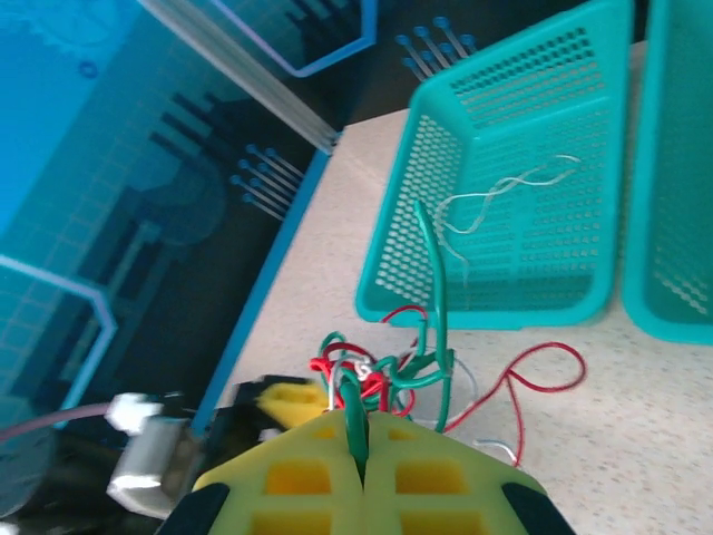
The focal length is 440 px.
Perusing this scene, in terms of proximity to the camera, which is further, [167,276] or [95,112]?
[167,276]

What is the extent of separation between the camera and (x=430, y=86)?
57.6 cm

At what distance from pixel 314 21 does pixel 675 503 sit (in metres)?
0.74

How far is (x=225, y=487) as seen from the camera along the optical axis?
0.06m

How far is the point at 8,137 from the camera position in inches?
25.31

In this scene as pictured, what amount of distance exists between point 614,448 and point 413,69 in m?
0.59

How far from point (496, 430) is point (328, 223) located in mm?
491

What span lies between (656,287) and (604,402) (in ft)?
0.40

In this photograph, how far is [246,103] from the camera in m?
0.87

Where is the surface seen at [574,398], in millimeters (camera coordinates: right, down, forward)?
(194, 113, 388)

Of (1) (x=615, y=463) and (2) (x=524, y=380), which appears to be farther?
(2) (x=524, y=380)

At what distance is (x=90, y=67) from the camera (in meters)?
0.70

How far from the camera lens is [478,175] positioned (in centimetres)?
58.4

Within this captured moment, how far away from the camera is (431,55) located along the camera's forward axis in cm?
65.6

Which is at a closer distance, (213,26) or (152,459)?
(152,459)

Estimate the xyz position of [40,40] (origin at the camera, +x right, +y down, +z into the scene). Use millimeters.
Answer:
(-484, -353, 659)

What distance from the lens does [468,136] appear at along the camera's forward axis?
24.15 inches
